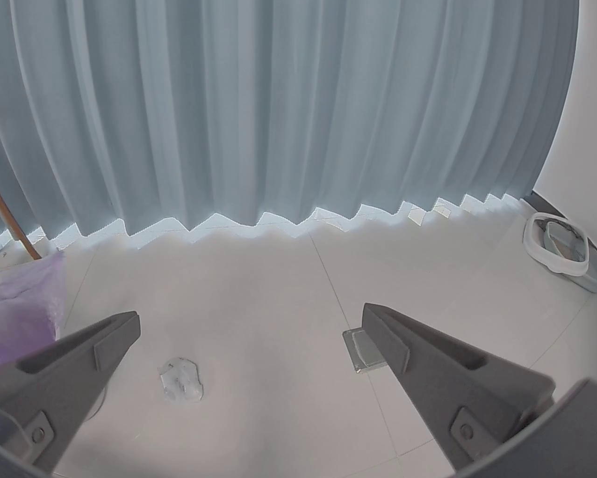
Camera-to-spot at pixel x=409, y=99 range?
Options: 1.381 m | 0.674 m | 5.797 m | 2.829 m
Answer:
0.674 m
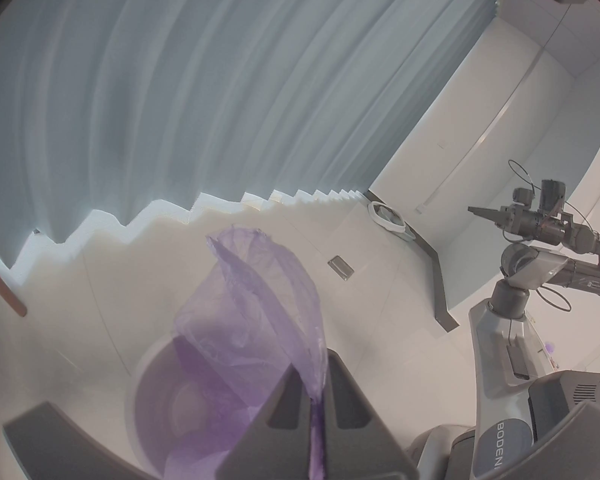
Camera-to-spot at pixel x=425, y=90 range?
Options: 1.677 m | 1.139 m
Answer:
1.139 m
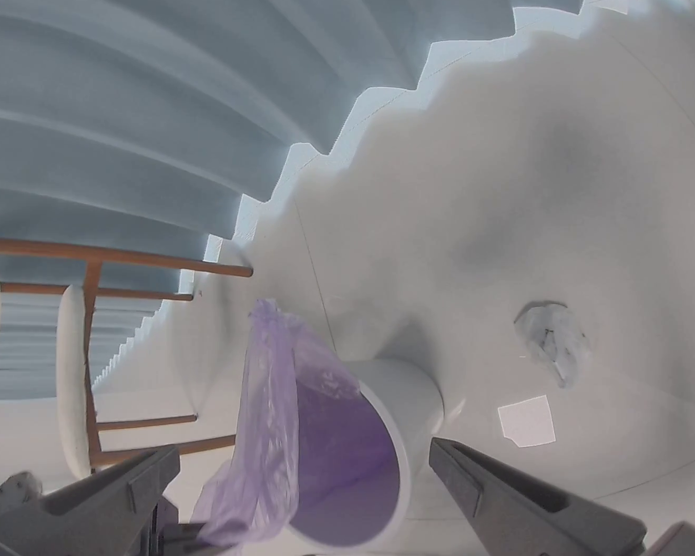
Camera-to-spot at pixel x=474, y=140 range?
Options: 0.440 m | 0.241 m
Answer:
0.440 m
